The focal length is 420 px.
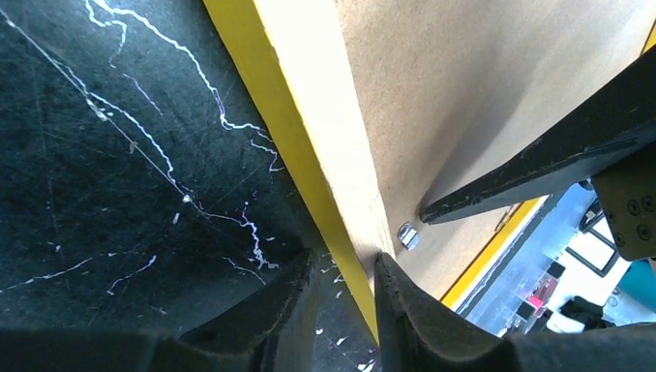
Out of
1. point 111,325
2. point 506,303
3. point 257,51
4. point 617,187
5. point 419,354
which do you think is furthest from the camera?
point 506,303

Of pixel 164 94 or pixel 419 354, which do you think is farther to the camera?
pixel 164 94

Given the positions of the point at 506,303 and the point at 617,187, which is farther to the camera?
the point at 506,303

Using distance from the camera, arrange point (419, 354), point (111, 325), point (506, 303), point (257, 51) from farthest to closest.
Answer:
point (506, 303) > point (111, 325) > point (257, 51) > point (419, 354)

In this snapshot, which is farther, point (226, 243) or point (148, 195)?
point (226, 243)

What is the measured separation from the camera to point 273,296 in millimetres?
97

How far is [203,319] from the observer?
0.416 feet

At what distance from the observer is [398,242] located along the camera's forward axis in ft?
0.589

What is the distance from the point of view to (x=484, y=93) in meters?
0.171

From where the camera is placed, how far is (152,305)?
10.9 centimetres

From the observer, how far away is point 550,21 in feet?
0.599

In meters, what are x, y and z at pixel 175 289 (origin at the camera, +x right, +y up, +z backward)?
(-0.041, -0.028, -0.113)

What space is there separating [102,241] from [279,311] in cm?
4.1

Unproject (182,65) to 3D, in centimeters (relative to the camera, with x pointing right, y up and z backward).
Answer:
(-2.8, 2.4, -8.5)

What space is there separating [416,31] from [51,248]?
0.338ft

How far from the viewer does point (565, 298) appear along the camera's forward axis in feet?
6.382

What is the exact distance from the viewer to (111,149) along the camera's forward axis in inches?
3.27

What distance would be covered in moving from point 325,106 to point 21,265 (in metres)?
0.068

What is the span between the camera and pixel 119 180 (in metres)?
0.087

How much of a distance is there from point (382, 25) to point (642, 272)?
2.534m

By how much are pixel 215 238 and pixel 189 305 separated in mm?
22

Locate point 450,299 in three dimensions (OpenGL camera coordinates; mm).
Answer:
(81, -75, -269)
